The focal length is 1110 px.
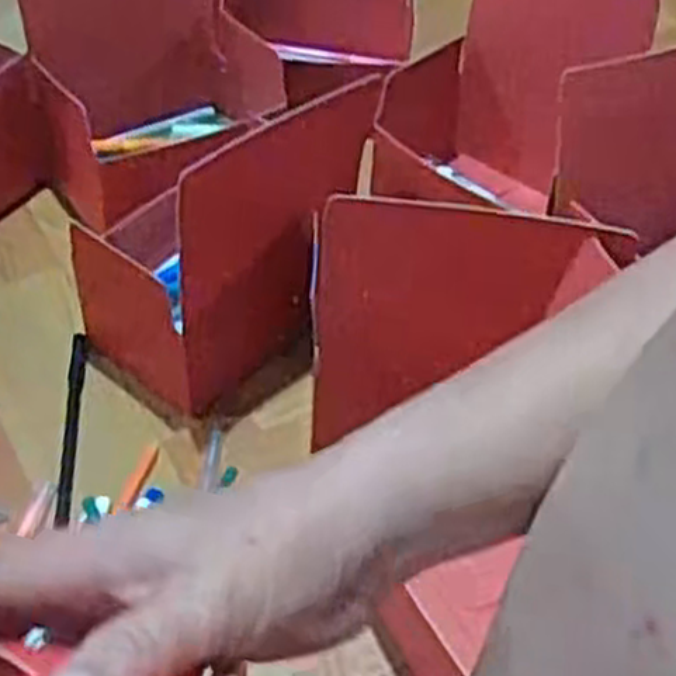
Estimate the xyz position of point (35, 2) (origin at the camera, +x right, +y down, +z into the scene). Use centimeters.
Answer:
(-22.3, -24.7, 79.0)

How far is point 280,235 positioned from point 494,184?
0.270 meters

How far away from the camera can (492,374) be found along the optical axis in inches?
13.39

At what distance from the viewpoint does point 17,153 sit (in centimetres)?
80.1

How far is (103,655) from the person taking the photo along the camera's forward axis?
0.928ft

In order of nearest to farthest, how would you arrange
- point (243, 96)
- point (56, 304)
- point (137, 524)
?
point (137, 524)
point (56, 304)
point (243, 96)

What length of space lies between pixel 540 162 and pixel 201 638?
707 millimetres

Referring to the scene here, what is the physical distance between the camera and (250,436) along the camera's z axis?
69.1 cm

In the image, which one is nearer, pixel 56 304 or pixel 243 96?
pixel 56 304

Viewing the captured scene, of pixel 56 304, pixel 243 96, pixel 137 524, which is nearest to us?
pixel 137 524

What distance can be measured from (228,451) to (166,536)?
35.4 centimetres

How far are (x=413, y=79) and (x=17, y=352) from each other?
355mm

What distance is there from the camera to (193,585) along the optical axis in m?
0.297

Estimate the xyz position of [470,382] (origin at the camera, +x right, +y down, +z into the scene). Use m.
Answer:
(0.039, 0.013, 0.340)

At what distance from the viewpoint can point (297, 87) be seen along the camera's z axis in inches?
34.78

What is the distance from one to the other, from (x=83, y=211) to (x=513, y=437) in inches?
23.31

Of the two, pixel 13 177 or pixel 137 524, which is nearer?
pixel 137 524

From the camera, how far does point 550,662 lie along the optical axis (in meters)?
0.326

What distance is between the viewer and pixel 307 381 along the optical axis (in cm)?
70.9

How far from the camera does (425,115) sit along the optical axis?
87.7 cm

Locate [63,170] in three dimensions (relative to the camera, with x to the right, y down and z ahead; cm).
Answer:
(-20.8, -12.7, 82.4)

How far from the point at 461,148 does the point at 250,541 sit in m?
0.650
